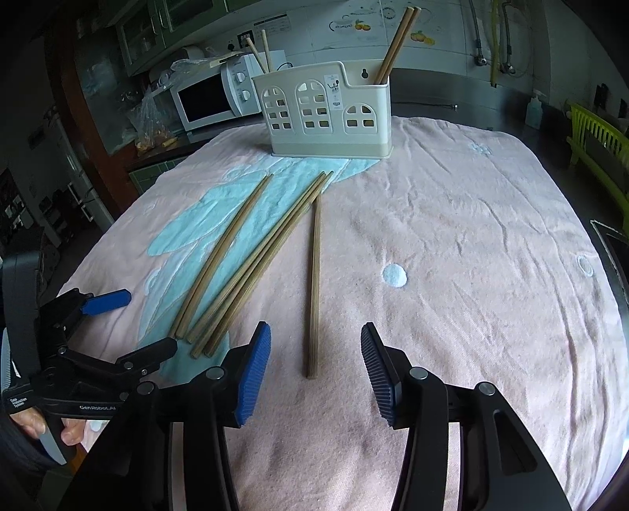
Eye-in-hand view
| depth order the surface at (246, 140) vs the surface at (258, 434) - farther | surface at (246, 140) |
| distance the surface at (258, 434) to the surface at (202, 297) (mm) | 124 |
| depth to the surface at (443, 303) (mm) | 151 |
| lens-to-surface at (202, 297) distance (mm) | 194 |
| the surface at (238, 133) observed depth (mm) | 545 |
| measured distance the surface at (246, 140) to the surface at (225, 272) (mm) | 394 |
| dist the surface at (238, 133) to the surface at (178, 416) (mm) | 650 |
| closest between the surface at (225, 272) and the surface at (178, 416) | surface at (178, 416) |
